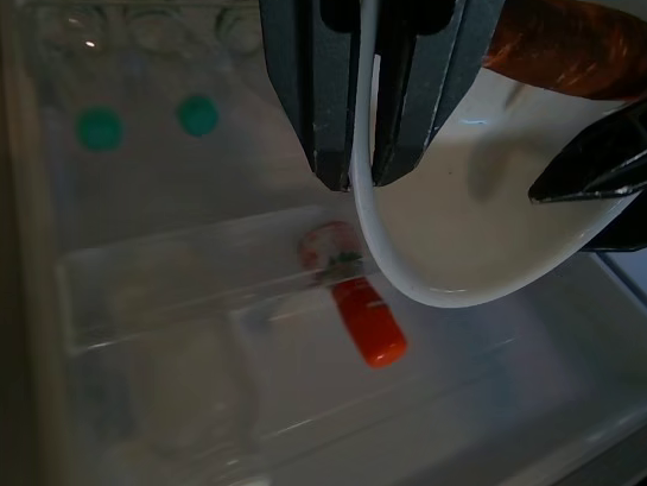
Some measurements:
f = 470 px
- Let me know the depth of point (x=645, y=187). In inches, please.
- ~5.0in.
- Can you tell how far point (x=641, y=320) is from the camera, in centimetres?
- ~35.3cm.
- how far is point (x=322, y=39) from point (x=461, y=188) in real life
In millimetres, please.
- ~97mm.
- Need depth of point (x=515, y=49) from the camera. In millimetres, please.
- ~111mm.
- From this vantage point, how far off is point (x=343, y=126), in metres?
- ~0.079m.
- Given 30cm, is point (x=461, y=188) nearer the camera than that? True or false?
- True.
